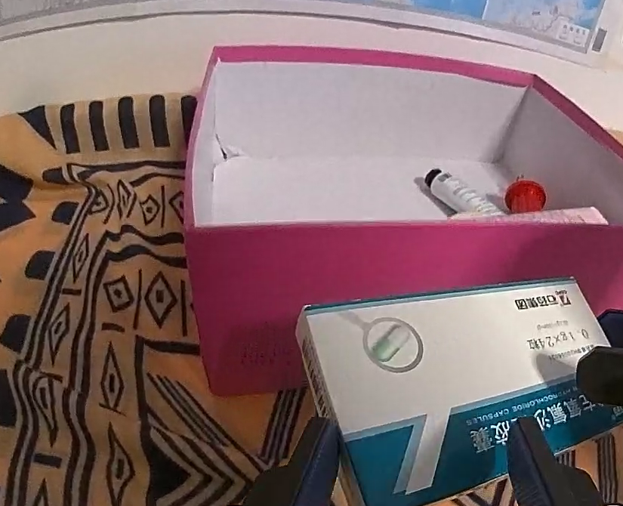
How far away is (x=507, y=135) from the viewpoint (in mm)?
427

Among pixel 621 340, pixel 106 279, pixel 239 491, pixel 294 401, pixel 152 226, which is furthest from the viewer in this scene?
pixel 152 226

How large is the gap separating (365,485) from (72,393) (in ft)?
0.549

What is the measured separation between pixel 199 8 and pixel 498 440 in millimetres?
403

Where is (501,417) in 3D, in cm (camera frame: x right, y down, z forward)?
(5.7, 5.0, 12.7)

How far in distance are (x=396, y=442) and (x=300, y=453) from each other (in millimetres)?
32

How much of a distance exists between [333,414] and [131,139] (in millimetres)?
355

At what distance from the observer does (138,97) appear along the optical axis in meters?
0.389

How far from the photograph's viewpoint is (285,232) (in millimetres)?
171

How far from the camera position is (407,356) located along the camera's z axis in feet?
0.446

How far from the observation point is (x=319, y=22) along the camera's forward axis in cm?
38.8

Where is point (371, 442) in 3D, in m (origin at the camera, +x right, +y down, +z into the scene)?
(0.015, 0.050, 0.116)

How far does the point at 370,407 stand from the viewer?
123mm

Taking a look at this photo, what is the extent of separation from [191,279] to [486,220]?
0.401 feet

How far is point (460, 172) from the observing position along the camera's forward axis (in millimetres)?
426

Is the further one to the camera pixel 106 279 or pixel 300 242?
pixel 106 279

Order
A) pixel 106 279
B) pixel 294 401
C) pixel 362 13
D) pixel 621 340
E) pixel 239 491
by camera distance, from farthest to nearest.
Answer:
pixel 362 13, pixel 106 279, pixel 294 401, pixel 239 491, pixel 621 340

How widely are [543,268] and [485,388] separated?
0.101 m

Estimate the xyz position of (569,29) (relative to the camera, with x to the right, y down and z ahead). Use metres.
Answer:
(0.250, -0.247, 0.394)

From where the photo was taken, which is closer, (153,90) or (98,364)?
(98,364)

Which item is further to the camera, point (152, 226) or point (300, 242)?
point (152, 226)

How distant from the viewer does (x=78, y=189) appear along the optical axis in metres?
0.384

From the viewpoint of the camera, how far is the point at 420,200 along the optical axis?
38.1 cm
